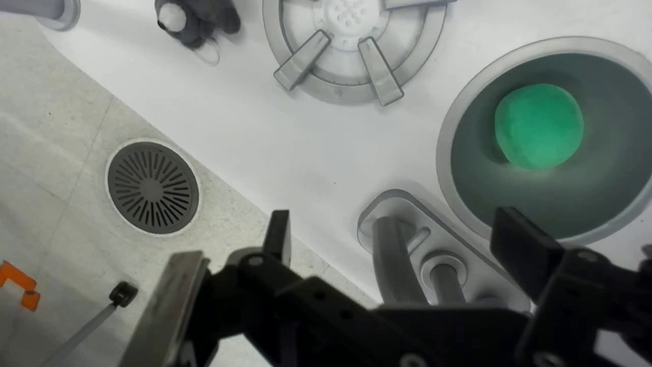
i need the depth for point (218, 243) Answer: It's roughly 43.0 inches from the lens.
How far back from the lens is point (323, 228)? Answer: Close to 14.1 inches.
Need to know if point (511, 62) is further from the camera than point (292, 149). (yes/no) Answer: no
